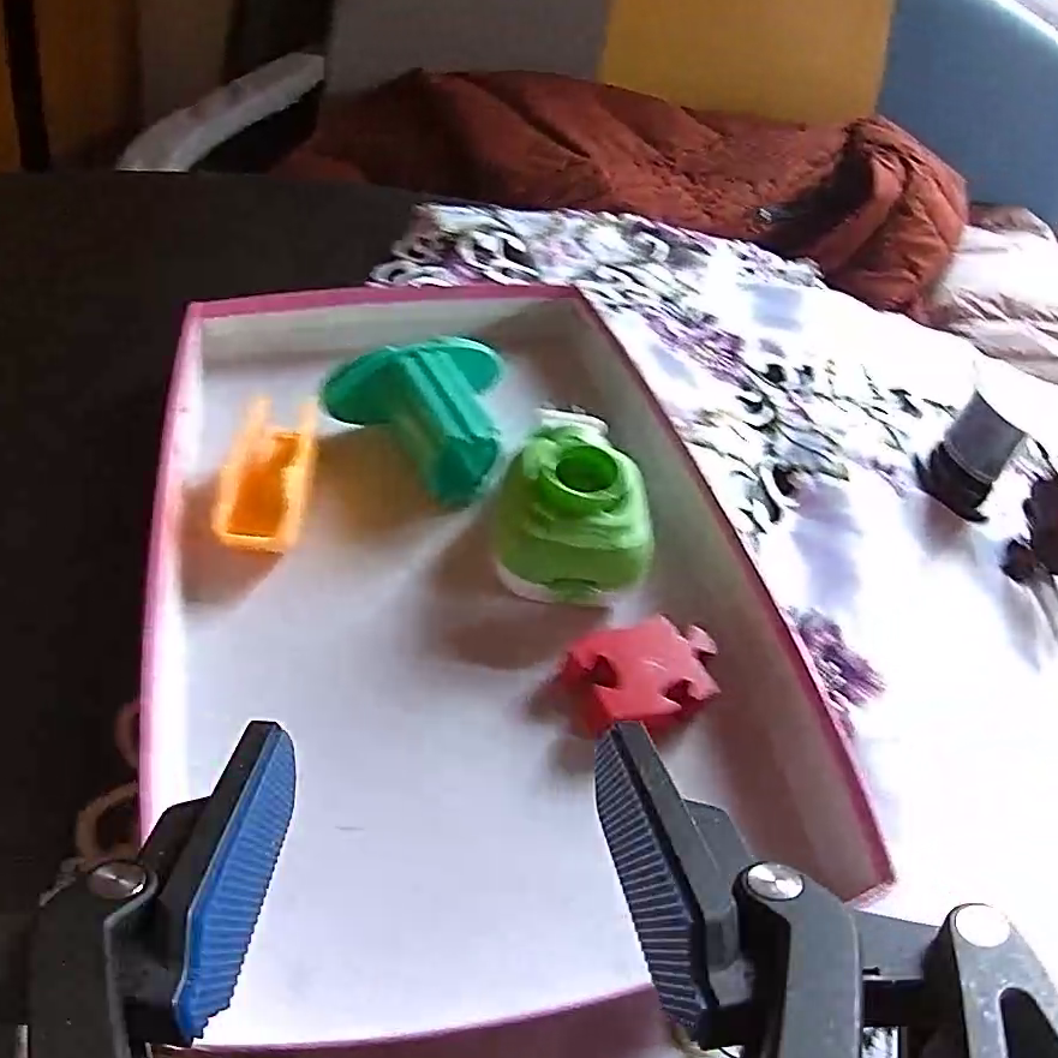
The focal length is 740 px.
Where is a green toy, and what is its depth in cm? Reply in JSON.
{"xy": [569, 518], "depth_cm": 22.8}
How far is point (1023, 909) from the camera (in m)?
0.17
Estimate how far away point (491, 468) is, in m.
0.27
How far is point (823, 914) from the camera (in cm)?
6.6
